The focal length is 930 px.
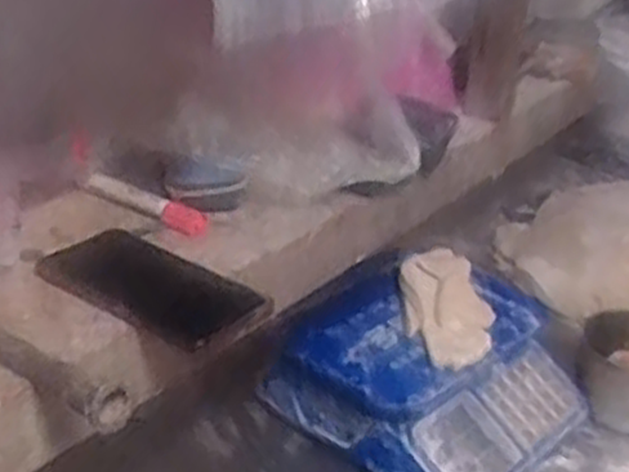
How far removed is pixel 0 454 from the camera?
22.49 inches

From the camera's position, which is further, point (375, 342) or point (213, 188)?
point (375, 342)

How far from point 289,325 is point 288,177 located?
310mm

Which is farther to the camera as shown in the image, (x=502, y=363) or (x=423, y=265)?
(x=423, y=265)

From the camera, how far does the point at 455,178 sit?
1.013m

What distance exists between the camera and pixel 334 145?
2.709ft

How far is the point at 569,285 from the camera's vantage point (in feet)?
4.431

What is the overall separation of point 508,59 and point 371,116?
234mm

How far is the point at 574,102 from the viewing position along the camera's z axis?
1.324 m

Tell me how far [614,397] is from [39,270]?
0.705m

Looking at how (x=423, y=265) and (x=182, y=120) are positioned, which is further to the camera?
(x=423, y=265)

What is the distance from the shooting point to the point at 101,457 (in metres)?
1.040

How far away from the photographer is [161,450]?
1047mm

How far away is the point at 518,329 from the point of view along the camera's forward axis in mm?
1139

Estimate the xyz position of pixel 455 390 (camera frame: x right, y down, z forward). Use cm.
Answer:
(15.4, 16.8, 100.5)

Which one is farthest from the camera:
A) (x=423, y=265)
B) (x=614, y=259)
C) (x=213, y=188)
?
(x=614, y=259)

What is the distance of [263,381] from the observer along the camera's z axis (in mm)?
1130

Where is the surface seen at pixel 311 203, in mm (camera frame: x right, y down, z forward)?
(-3, -29, 826)

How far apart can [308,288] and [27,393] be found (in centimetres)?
29.1

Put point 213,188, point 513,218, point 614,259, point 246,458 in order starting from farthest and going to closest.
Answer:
point 513,218, point 614,259, point 246,458, point 213,188

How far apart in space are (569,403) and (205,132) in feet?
1.954

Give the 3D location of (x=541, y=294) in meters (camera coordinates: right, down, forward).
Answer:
(0.354, 0.091, 1.429)

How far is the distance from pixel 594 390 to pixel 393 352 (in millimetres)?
255
